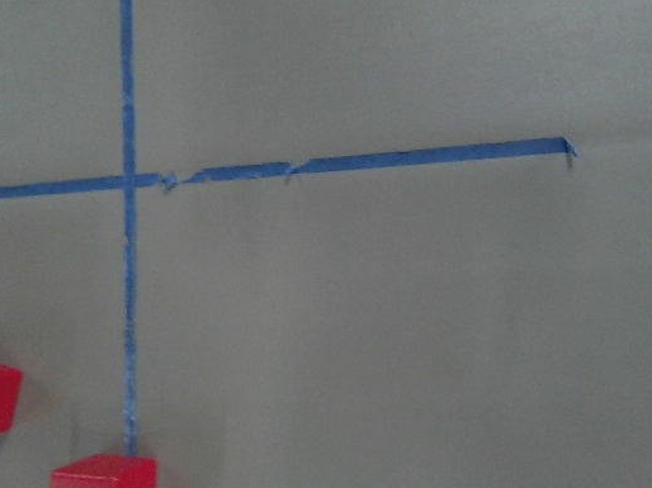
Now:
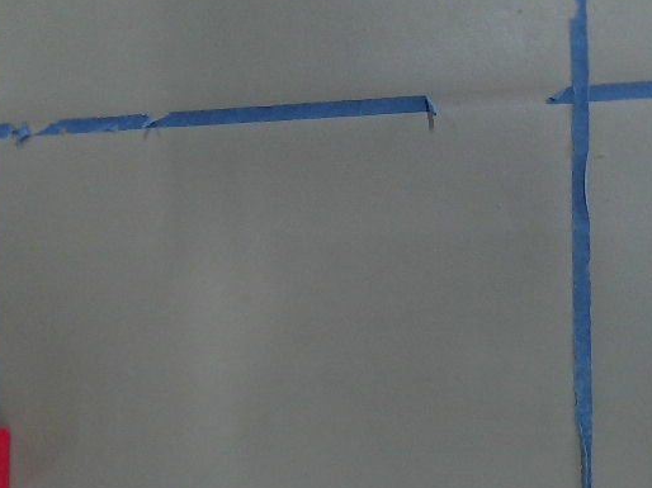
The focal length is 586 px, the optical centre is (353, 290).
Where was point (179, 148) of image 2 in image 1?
[319, 193]
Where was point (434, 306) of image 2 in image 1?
[576, 342]
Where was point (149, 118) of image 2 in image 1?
[290, 165]
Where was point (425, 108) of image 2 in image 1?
[564, 149]
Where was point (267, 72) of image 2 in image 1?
[404, 119]
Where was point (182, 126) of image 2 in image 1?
[321, 171]
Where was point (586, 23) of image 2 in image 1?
out of view
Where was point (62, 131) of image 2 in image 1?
[207, 179]
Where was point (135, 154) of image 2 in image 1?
[276, 198]
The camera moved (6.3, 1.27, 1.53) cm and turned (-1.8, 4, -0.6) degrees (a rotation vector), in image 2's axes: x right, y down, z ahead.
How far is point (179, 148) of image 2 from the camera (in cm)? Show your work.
Same point in image 1: (319, 193)
Lens distortion: small
Corrected for the turn = (319, 193) rotated by (1.8, -4, 0.6) degrees = (279, 173)
Shift in x = 279 - 179 = 100 px
Pixels from centre = 279 - 353 = -74 px
Depth = (focal length * move right - pixels from centre * move ahead) / shift = (586 * 6.3 - (-74) * 1.53) / 100 = (3691.8 - (-113.22)) / 100 = 3805.02 / 100 = 38.1 cm
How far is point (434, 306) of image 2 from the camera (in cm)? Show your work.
Same point in image 1: (576, 342)
Lens distortion: small
Corrected for the turn = (576, 342) rotated by (1.8, -4, 0.6) degrees = (529, 325)
Shift in x = 529 - 434 = 95 px
Pixels from centre = 529 - 353 = 176 px
Depth = (focal length * move right - pixels from centre * move ahead) / shift = (586 * 6.3 - 176 * 1.53) / 95 = (3691.8 - 269.28) / 95 = 3422.52 / 95 = 36.0 cm
